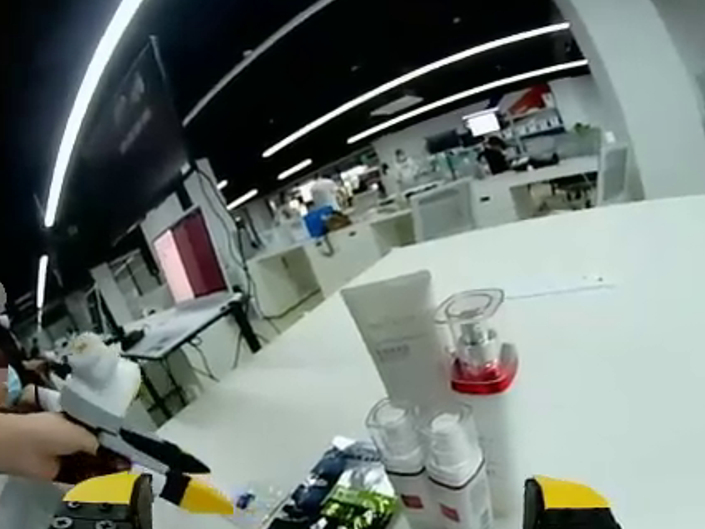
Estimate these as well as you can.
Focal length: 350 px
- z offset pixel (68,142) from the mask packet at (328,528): 73.8 inches.
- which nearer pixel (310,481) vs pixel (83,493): Pixel (83,493).
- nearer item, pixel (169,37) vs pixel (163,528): Pixel (163,528).
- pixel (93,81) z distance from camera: 65.4 inches.
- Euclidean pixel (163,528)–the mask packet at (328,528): 8.5 inches.
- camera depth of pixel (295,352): 27.0 inches.
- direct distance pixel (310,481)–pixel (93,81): 104.9 inches.
